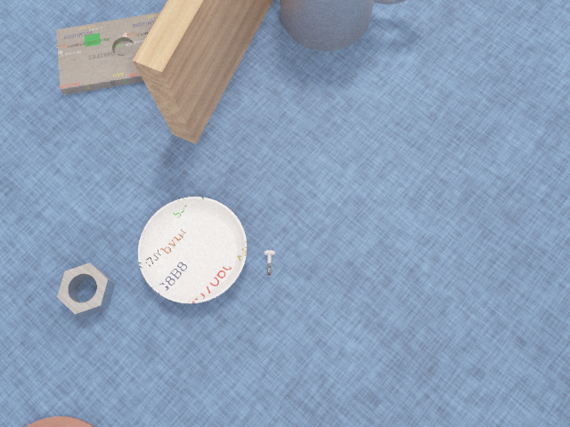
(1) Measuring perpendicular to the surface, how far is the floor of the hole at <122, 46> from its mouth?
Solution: 5 millimetres
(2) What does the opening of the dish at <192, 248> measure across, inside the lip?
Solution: 75 millimetres
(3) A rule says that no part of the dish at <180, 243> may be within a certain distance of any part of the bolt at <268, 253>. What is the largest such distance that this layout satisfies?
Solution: 14 millimetres
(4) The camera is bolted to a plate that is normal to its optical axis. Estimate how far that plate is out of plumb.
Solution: 73°
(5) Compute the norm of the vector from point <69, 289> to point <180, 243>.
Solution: 83 millimetres
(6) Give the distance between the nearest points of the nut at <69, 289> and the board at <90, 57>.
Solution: 147 millimetres
